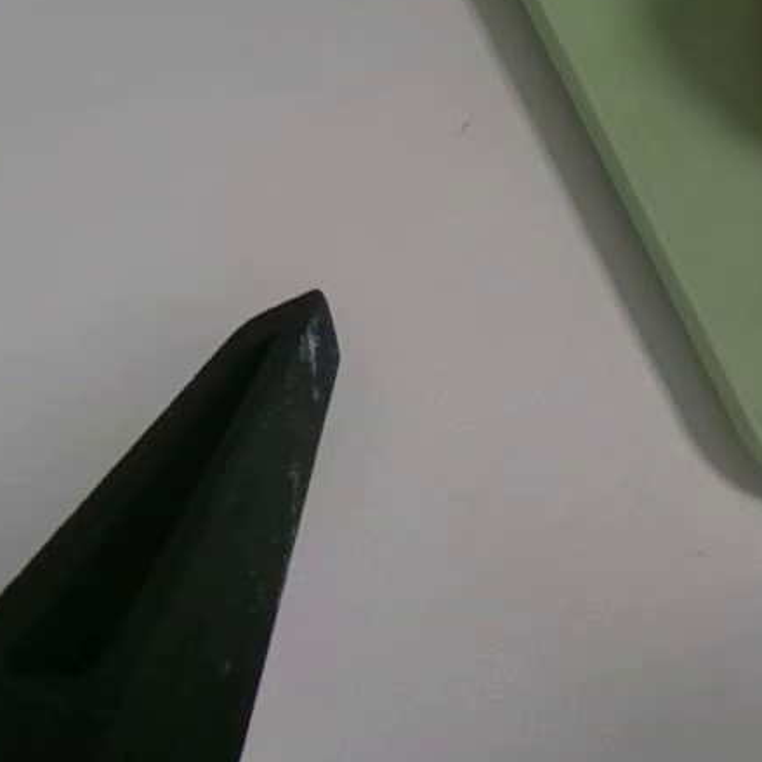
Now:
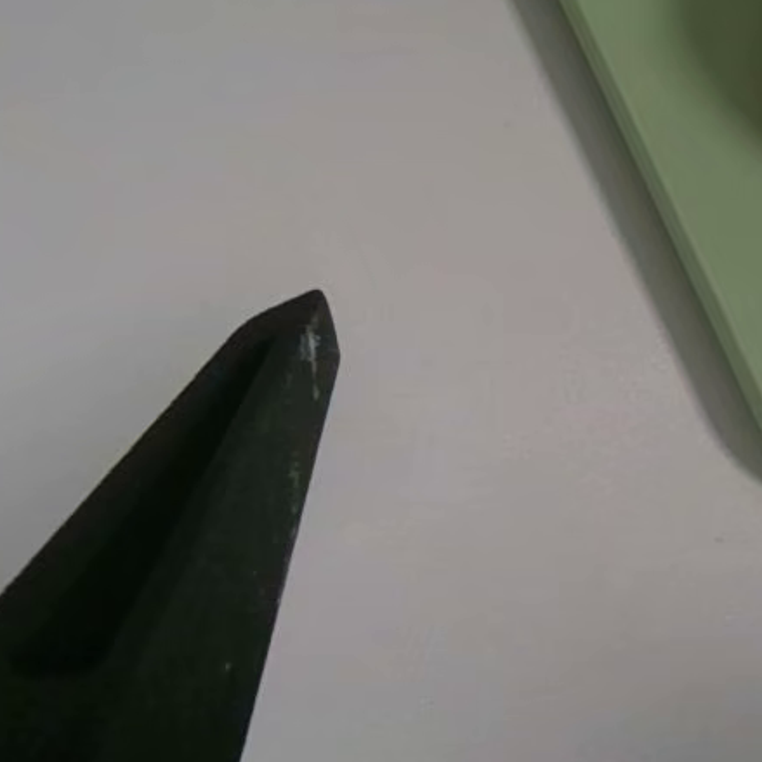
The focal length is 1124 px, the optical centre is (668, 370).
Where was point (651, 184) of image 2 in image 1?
[621, 183]
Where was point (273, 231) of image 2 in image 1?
[219, 244]
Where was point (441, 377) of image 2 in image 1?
[403, 393]
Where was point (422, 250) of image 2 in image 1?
[380, 259]
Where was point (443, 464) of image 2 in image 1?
[407, 484]
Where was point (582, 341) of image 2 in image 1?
[551, 349]
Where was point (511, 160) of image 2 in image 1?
[472, 160]
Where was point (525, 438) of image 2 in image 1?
[493, 454]
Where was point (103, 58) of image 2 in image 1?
[28, 61]
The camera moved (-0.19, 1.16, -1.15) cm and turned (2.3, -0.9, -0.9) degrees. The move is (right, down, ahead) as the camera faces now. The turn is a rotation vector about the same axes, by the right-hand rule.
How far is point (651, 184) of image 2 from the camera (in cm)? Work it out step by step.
In image 1: (621, 183)
Lens distortion: small
Corrected for the turn = (621, 183) rotated by (-2.3, 0.9, 0.9) degrees = (641, 229)
Disparity in y = 229 - 184 = 45 px
Pixels from centre = 229 - 370 = -141 px
Depth = (focal length × move down - pixels from centre × move ahead) / disparity = (1124 × 1.16 - (-141) × (-1.15)) / 45 = (1303.84 - 162.15) / 45 = 1141.69 / 45 = 25.4 cm
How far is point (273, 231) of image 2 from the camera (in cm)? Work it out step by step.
In image 1: (219, 244)
Lens distortion: small
Corrected for the turn = (219, 244) rotated by (-2.3, 0.9, 0.9) degrees = (243, 283)
Disparity in y = 283 - 231 = 52 px
Pixels from centre = 283 - 370 = -87 px
Depth = (focal length × move down - pixels from centre × move ahead) / disparity = (1124 × 1.16 - (-87) × (-1.15)) / 52 = (1303.84 - 100.05) / 52 = 1203.79 / 52 = 23.1 cm
